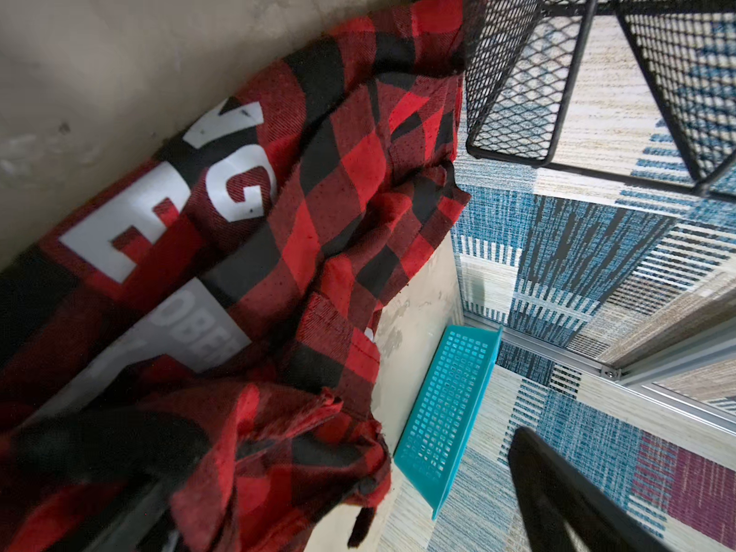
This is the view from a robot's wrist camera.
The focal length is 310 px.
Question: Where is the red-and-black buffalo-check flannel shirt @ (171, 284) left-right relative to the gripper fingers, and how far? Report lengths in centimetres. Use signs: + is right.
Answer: -7.2

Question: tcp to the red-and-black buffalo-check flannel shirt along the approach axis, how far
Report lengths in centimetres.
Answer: 4.3

